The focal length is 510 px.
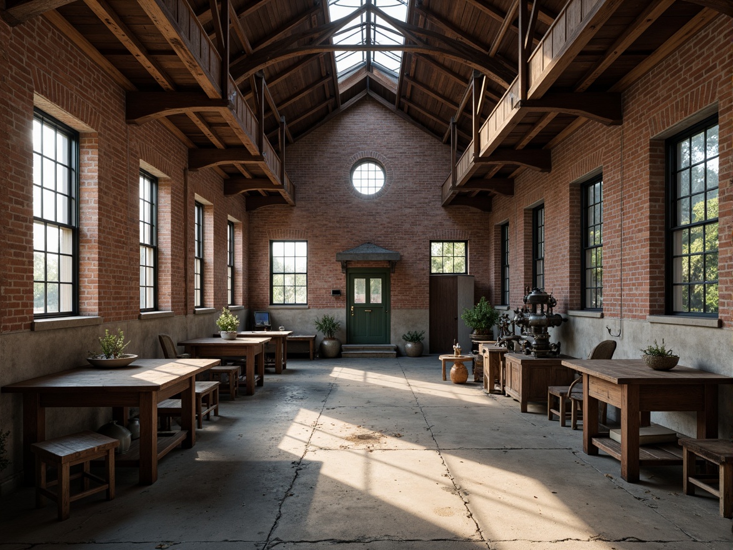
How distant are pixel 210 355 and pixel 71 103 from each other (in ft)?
15.8

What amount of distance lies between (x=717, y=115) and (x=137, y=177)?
7046 millimetres

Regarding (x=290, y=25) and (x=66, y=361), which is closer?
(x=66, y=361)

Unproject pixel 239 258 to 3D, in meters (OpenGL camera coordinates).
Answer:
(-3.37, 0.44, -13.63)

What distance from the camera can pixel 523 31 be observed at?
6690mm

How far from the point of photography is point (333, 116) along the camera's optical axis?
14.6 meters

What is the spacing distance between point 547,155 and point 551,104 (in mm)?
3070

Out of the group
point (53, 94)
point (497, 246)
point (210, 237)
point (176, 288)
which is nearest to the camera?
point (53, 94)

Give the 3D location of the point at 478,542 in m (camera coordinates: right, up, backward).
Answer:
(0.73, -1.75, -3.36)

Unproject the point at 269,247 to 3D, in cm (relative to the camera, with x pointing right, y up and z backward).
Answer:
(-271, 76, -1443)

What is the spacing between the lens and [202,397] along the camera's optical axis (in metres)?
6.54

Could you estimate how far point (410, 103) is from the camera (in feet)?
44.9

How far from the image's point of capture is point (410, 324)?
14.4 m

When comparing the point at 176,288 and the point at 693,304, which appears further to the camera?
the point at 176,288

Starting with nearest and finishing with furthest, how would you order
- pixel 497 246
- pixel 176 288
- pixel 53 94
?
pixel 53 94
pixel 176 288
pixel 497 246

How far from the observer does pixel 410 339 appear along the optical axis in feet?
46.3

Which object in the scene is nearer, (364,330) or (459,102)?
(459,102)

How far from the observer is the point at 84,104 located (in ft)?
18.7

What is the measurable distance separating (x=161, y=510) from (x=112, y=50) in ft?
16.1

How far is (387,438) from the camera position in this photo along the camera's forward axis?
5.85 metres

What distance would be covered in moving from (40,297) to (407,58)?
31.7ft

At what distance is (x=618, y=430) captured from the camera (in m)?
5.09

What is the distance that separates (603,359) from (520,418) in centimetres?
139
